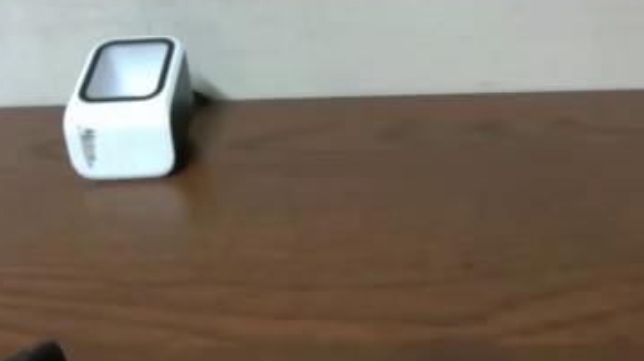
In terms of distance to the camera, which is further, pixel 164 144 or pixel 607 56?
pixel 607 56

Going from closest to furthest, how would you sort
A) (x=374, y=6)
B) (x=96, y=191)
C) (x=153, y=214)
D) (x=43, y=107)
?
(x=153, y=214)
(x=96, y=191)
(x=374, y=6)
(x=43, y=107)

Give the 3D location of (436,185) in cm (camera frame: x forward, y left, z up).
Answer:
(45.2, -9.1, -0.4)

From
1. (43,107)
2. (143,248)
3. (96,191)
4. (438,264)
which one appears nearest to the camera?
(438,264)

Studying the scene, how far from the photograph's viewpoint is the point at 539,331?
0.314m

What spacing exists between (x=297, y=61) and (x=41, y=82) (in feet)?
0.920

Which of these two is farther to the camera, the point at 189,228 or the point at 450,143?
the point at 450,143

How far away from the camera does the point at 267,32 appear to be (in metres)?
0.585

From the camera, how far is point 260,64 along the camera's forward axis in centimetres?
60.4

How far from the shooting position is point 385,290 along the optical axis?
35.4 cm

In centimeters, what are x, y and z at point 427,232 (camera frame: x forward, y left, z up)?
(40.3, -7.5, -3.6)

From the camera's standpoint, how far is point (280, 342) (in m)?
0.325

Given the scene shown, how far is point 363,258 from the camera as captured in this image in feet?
1.256

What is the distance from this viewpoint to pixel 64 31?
23.77 inches

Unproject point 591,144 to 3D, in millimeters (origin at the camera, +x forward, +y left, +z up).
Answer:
(490, -236, 31)

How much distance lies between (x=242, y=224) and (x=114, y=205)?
0.112m

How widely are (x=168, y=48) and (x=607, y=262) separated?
1.285ft

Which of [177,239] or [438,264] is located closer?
[438,264]

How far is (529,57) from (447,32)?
88 mm

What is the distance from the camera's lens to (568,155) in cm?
47.8

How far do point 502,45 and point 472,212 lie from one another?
230 mm

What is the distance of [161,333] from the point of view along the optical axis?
339 millimetres

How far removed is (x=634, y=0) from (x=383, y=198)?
325mm
